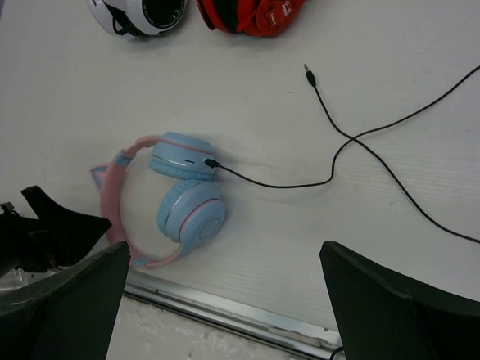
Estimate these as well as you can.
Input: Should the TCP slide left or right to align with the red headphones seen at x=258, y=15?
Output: right
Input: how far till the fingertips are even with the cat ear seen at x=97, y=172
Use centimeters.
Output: 26.7 cm
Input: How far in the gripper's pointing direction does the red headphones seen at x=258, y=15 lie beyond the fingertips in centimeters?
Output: 31.4 cm
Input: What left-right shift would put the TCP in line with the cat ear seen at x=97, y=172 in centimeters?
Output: left by 19.3 cm
